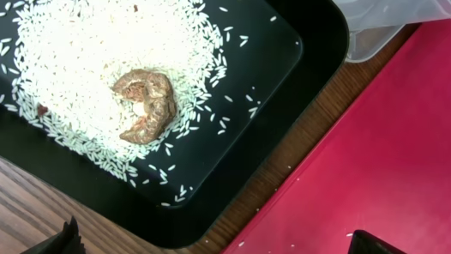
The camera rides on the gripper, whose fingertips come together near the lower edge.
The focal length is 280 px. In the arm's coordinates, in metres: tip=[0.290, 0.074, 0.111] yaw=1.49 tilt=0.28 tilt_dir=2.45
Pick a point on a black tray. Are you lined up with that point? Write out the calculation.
Black tray: at (289, 69)
Going straight down, the gripper lands at: (189, 155)
Error right in the picture ≈ 0.076 m
Error up in the picture ≈ 0.064 m
Picture right, in the arm's axes = (cos(yaw), sin(yaw)) = (cos(1.49), sin(1.49)) = (0.081, 0.997)
Picture up, in the arm's axes = (-sin(yaw), cos(yaw)) = (-0.997, 0.081)
Move = error right · picture right + error up · picture up = 0.076 · (0.081, 0.997) + 0.064 · (-0.997, 0.081) = (-0.058, 0.081) m
New position = tip + move = (0.290, 0.074) + (-0.058, 0.081) = (0.232, 0.155) m
Length of the move = √((-0.058)² + 0.081²) = 0.100 m
Lined up (within 0.02 m)? 0.100 ≥ 0.02, so no
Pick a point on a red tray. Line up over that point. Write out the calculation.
Red tray: at (390, 179)
Going straight down, the gripper lands at: (189, 155)
Error right in the picture ≈ 0.181 m
Error up in the picture ≈ -0.029 m
Picture right, in the arm's axes = (cos(yaw), sin(yaw)) = (cos(1.49), sin(1.49)) = (0.081, 0.997)
Picture up, in the arm's axes = (-sin(yaw), cos(yaw)) = (-0.997, 0.081)
Move = error right · picture right + error up · picture up = 0.181 · (0.081, 0.997) + (-0.029) · (-0.997, 0.081) = (0.044, 0.178) m
New position = tip + move = (0.290, 0.074) + (0.044, 0.178) = (0.334, 0.252) m
Length of the move = √(0.044² + 0.178²) = 0.183 m
Lined up already (within 0.02 m)? 0.183 ≥ 0.02, so no
